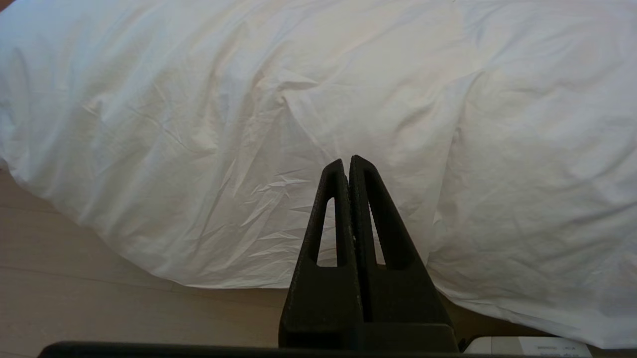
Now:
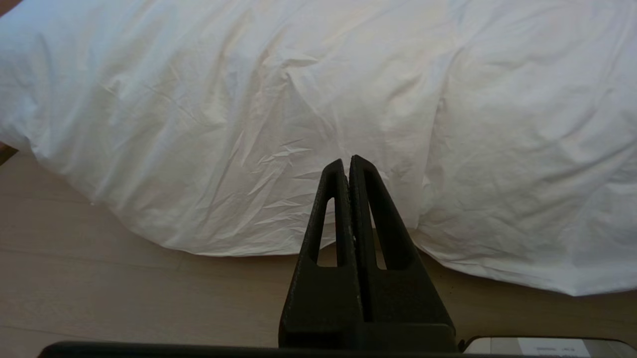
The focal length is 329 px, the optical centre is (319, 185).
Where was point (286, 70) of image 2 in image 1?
[283, 94]
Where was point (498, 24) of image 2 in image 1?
[522, 42]
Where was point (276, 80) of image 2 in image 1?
[271, 105]
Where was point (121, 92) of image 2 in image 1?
[103, 113]
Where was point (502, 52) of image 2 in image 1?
[528, 77]
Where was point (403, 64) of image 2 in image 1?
[415, 89]
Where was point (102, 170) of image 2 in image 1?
[85, 194]
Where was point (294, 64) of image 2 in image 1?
[292, 87]
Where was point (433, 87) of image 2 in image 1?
[448, 117]
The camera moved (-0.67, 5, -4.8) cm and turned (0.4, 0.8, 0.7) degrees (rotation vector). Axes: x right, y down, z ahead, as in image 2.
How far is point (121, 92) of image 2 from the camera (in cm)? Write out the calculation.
Match in image 1: (103, 113)
Lens distortion: small
Corrected for the turn = (103, 113) rotated by (-0.4, -0.8, -0.7) degrees = (96, 117)
Shift in x = 96 - 121 = -25 px
Pixels from centre = 96 - 319 = -223 px
Depth = (focal length * move right - pixels from centre * move ahead) / shift = (329 * (-0.67) - (-223) * (-4.8)) / (-25) = (-220.43 - 1070.4) / (-25) = -1290.83 / (-25) = 51.6 cm
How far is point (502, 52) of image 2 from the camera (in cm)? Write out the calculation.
Match in image 1: (528, 77)
Lens distortion: small
Corrected for the turn = (528, 77) rotated by (-0.4, -0.8, -0.7) degrees = (520, 78)
Shift in y = 78 - 52 = 26 px
Pixels from centre = 78 - 185 = -107 px
Depth = (focal length * move down - pixels from centre * move ahead) / shift = (329 * 5 - (-107) * (-4.8)) / 26 = (1645 - 513.6) / 26 = 1131.4 / 26 = 43.5 cm
